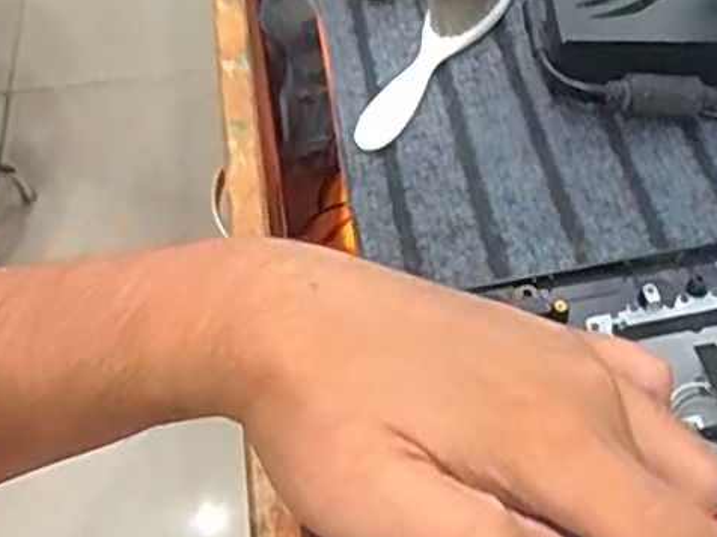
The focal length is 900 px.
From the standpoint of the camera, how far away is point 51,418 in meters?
0.257

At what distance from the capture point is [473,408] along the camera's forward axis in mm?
198

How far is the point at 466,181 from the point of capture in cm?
40.2

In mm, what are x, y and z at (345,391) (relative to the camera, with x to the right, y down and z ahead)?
(-3, 27, 199)

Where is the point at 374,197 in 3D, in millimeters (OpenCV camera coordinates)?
(7, -32, 402)

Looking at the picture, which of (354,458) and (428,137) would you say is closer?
(354,458)

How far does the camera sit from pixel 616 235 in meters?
0.381

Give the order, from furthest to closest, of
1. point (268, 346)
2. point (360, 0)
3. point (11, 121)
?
point (11, 121), point (360, 0), point (268, 346)

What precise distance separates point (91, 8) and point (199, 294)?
1.692m

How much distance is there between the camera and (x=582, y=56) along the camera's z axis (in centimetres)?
39.8

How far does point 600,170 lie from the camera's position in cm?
40.1

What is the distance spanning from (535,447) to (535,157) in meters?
0.236

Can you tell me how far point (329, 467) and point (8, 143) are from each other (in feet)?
4.892

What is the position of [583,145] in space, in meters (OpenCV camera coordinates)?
(0.104, -0.057, 0.410)

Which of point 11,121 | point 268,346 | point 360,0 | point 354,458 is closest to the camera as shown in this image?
point 354,458

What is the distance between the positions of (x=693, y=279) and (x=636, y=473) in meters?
0.177

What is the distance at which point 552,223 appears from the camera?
1.266ft

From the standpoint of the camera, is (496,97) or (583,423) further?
(496,97)

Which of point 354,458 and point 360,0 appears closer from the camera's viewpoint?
point 354,458

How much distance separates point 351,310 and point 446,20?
25.9cm

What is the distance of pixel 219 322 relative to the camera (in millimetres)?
227

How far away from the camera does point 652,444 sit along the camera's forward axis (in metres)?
0.220

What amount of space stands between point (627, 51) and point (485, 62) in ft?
0.251
